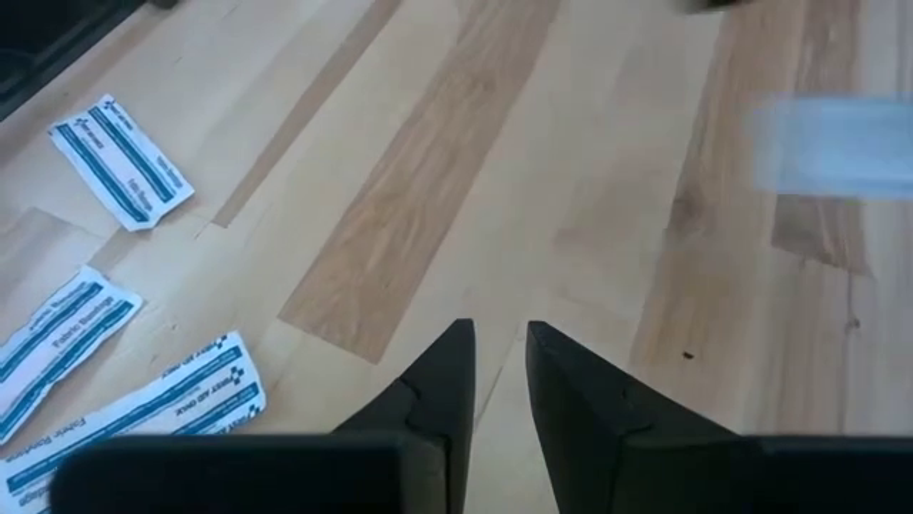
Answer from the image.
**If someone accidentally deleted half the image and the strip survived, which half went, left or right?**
right

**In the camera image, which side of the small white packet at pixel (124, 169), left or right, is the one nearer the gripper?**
right

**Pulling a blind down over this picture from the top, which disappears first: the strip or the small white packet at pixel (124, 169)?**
the small white packet

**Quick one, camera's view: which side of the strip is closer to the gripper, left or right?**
right

